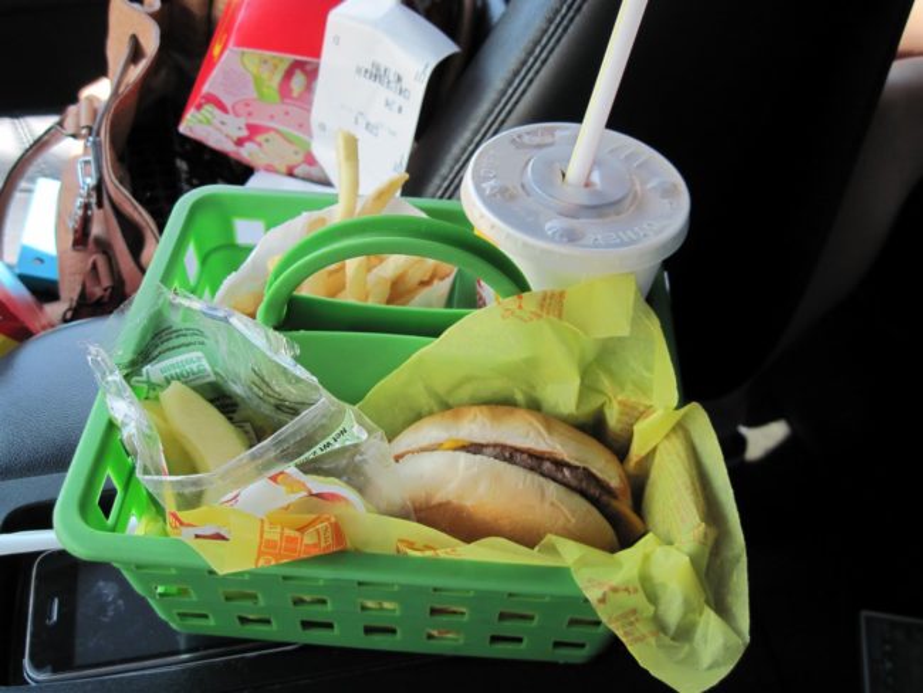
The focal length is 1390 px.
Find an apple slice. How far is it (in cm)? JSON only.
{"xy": [200, 428], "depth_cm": 53.4}
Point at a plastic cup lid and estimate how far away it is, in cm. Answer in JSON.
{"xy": [575, 215], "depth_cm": 55.7}
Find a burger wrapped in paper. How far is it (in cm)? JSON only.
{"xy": [513, 479], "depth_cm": 52.5}
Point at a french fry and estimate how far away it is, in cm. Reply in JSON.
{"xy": [347, 173], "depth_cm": 61.0}
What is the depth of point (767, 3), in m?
0.645
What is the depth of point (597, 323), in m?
0.545
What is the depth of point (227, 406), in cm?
55.9
